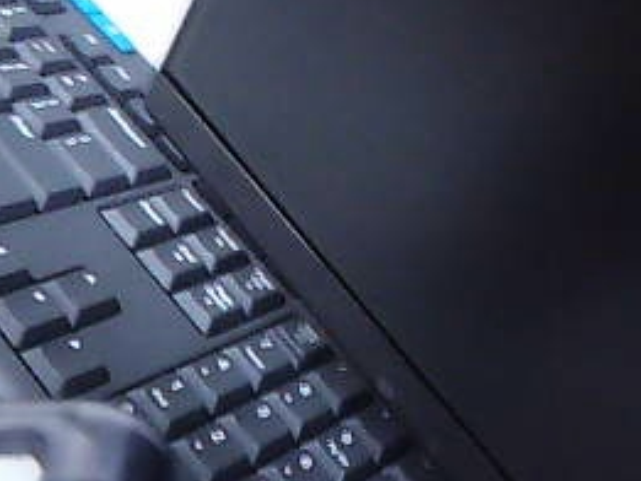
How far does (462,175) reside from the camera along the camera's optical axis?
240 millimetres

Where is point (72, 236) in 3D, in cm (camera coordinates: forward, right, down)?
(34.0, -7.6, -0.1)

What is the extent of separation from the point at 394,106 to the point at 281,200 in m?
0.046

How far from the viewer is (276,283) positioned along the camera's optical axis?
1.219 feet

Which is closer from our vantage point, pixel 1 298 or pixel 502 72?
pixel 502 72

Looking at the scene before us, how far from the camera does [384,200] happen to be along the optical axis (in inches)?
10.12

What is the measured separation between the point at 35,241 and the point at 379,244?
4.81 inches

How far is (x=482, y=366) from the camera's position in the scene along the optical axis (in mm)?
248

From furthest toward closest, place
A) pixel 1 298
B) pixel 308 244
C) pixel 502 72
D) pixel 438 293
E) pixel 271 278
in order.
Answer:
pixel 271 278, pixel 1 298, pixel 308 244, pixel 438 293, pixel 502 72

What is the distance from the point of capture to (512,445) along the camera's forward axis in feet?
0.809

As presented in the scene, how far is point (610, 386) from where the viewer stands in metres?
0.226

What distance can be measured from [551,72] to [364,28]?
49 mm

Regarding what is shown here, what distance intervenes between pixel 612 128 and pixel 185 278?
6.71 inches

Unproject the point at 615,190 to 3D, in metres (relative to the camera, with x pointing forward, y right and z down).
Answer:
(0.216, 0.056, -0.010)

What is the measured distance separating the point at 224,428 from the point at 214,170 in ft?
0.242

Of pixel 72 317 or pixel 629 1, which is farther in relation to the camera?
pixel 72 317

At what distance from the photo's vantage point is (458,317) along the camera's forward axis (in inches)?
9.81

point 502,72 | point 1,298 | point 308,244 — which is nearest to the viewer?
point 502,72

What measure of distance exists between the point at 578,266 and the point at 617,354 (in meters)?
0.019

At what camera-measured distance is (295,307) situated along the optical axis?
365 millimetres

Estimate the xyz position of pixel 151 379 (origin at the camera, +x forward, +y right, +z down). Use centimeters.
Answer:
(31.6, -4.8, 4.0)

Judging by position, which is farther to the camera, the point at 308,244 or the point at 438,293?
the point at 308,244

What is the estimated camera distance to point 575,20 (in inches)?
8.44
